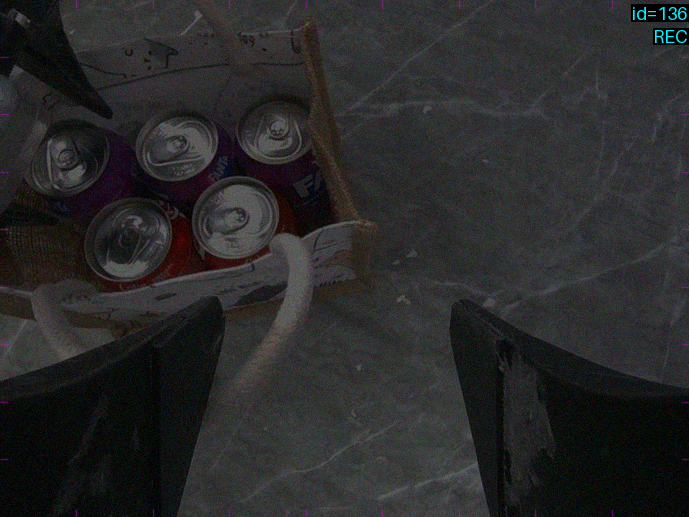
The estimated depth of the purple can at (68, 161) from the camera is 26.1 centimetres.
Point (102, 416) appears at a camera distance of 7.4 centimetres.
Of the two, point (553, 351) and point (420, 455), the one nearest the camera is point (553, 351).
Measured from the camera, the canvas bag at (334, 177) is 23.2 centimetres away.
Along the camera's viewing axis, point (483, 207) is 38.4 centimetres out.
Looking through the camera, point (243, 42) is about 24.5 centimetres away.
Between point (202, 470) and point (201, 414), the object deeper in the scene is point (202, 470).
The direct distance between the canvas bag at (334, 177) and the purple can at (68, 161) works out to 17.0 centimetres.
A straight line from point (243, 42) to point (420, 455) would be 31.4 centimetres long.
